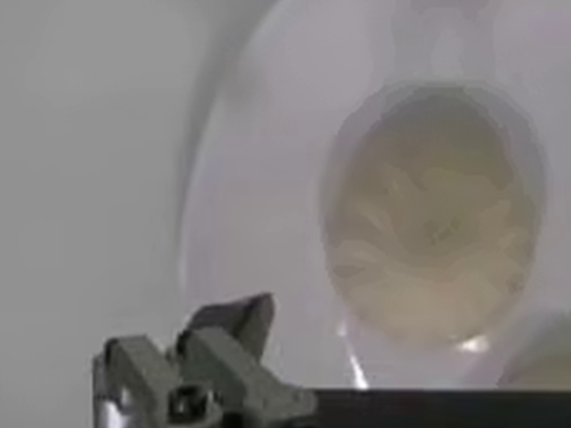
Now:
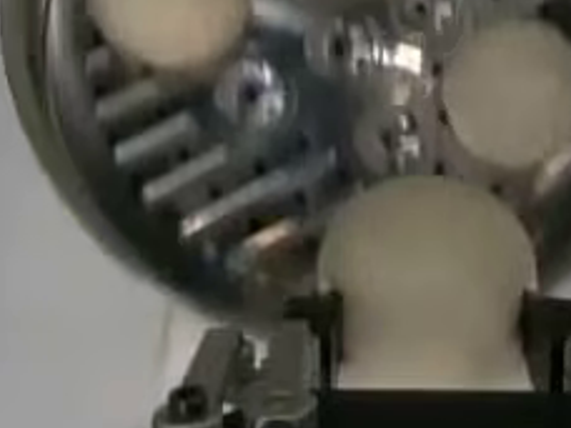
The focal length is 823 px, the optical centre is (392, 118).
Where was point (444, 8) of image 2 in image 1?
out of view
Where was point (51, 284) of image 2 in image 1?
out of view
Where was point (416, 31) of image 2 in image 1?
out of view
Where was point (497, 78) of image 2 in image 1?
out of view
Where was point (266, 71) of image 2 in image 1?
out of view
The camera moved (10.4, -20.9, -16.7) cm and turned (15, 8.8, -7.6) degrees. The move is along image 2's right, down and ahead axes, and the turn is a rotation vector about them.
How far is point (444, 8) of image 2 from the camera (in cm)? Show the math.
Match in image 1: out of view, so can't triangulate
Depth by eye ≈ 43.8 cm
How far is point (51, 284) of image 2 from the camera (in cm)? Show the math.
Match in image 1: out of view, so can't triangulate
Depth by eye ≈ 50.1 cm
